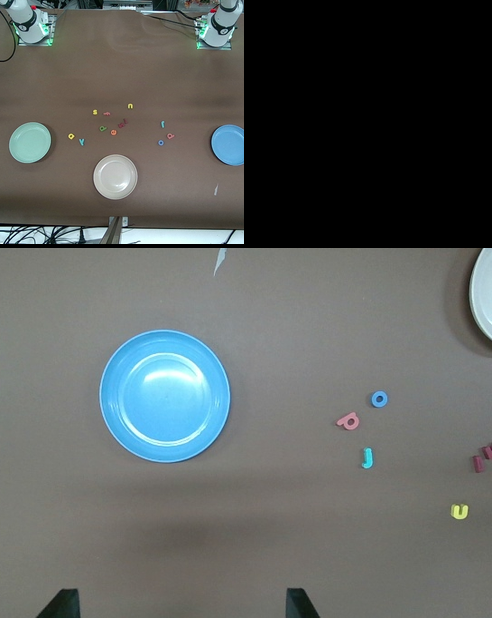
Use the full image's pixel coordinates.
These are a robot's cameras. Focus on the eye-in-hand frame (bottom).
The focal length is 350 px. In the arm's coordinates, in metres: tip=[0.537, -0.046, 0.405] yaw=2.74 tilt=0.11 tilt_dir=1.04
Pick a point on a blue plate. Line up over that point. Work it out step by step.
Blue plate: at (165, 396)
Going straight down, the gripper lands at: (203, 451)
Gap right in the picture ≈ -0.057 m
Gap up in the picture ≈ 0.089 m
Picture right, in the arm's axes = (cos(yaw), sin(yaw)) = (cos(2.74), sin(2.74)) = (-0.920, 0.391)
Picture up, in the arm's axes = (-sin(yaw), cos(yaw)) = (-0.391, -0.920)
Move = gap right * picture right + gap up * picture up = -0.057 * (-0.920, 0.391) + 0.089 * (-0.391, -0.920) = (0.018, -0.104) m
New position = tip + move = (0.537, -0.046) + (0.018, -0.104) = (0.555, -0.150) m
Distance to move = sqrt(0.018^2 + (-0.104)^2) = 0.106 m
Lined up to begin with (within 0.02 m)? 0.106 >= 0.02, so no
